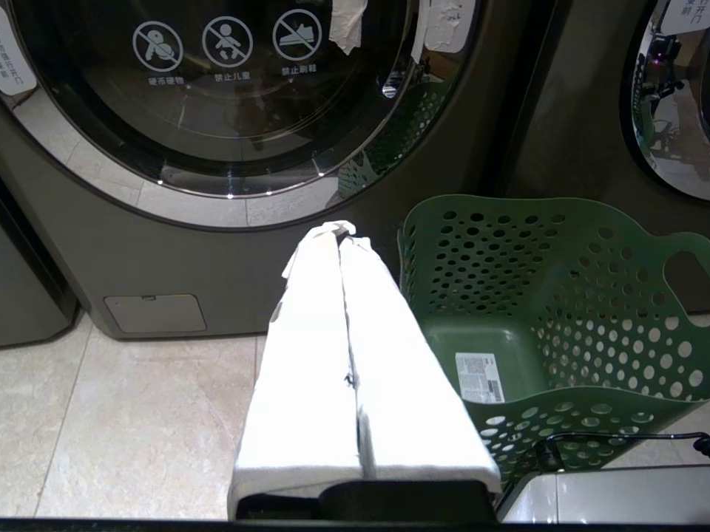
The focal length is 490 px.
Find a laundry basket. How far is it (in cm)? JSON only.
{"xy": [558, 324], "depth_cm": 78.1}
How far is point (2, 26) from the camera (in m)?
0.473
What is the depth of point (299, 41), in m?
0.516
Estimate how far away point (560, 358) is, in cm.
76.6
